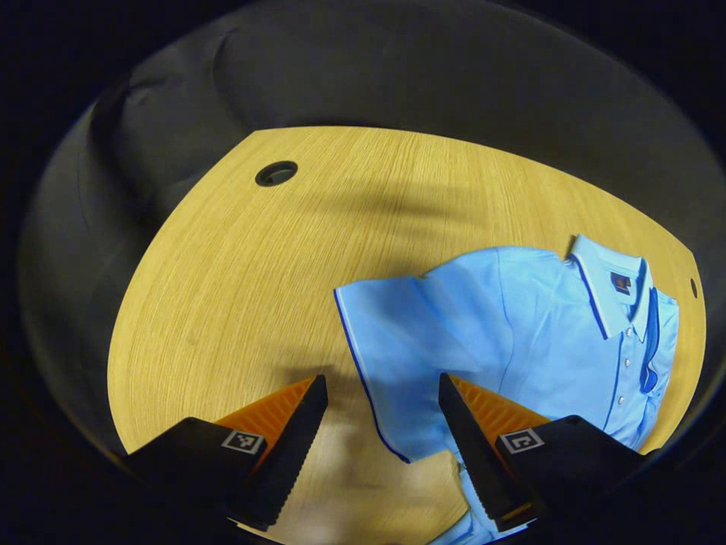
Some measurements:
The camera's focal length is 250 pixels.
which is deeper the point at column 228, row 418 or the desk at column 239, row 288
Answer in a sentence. The desk at column 239, row 288 is deeper.
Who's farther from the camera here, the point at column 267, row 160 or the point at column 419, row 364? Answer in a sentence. The point at column 267, row 160 sits farther back.
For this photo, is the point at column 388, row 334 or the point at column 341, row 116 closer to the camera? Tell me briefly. Going with the point at column 388, row 334.
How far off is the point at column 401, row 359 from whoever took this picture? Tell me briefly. Looks like 152 mm.
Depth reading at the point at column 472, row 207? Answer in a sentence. I'd say 212 mm.
